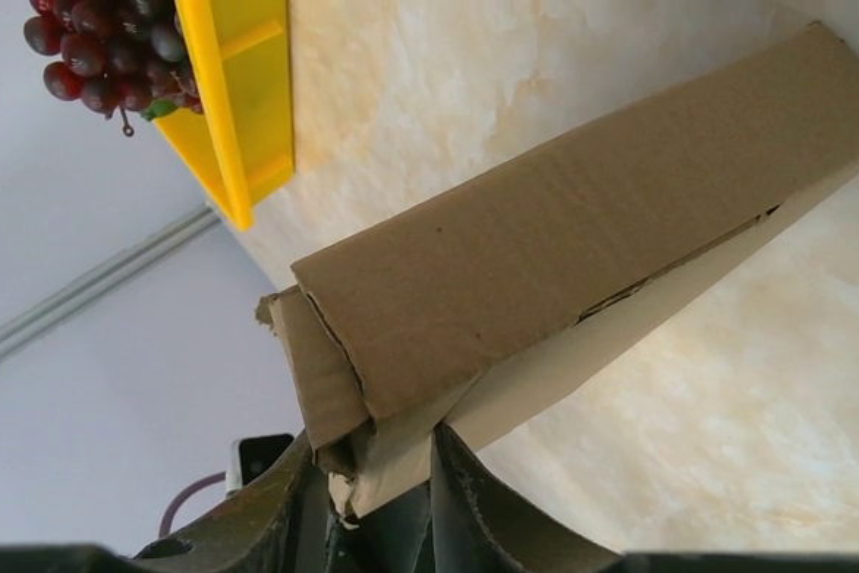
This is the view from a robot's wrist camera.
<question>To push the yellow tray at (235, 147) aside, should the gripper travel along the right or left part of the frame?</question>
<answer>Left.</answer>
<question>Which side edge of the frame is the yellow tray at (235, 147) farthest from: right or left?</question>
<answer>Right.</answer>
